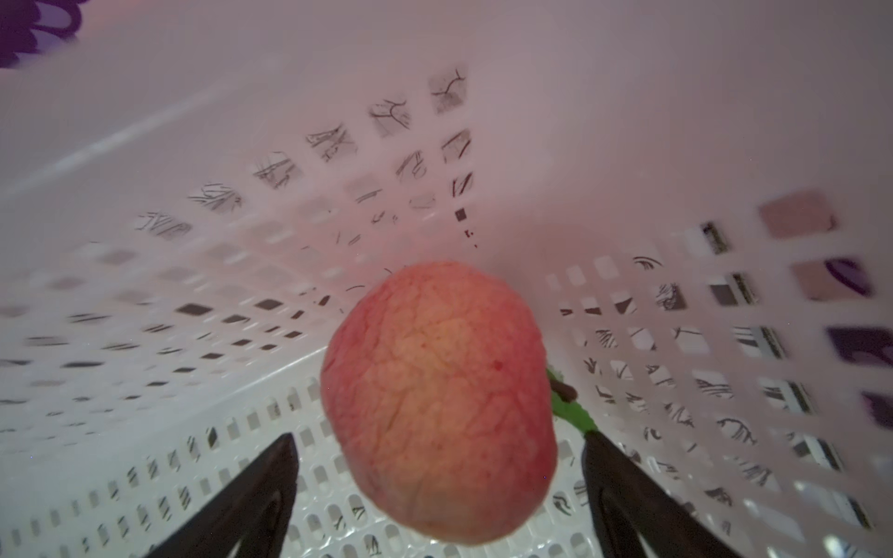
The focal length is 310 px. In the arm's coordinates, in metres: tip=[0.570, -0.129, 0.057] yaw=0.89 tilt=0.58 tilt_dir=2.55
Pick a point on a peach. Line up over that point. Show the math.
Peach: pixel (438, 401)
Spot straight below the gripper: (440, 452)
Error right in the picture ≈ 0.000 m
Error up in the picture ≈ 0.021 m
Picture right, in the arm's axes = (cos(yaw), sin(yaw)) = (cos(0.89), sin(0.89)) = (0.629, 0.777)
Picture up, in the arm's axes = (-sin(yaw), cos(yaw)) = (-0.777, 0.629)
Move = error right · picture right + error up · picture up = 0.000 · (0.629, 0.777) + 0.021 · (-0.777, 0.629) = (-0.016, 0.013) m
New position = tip + move = (0.570, -0.129) + (-0.016, 0.013) = (0.554, -0.116) m
Length of the move = √((-0.016)² + 0.013²) = 0.021 m
Lined up before moving (within 0.02 m)? 0.021 ≥ 0.02, so no
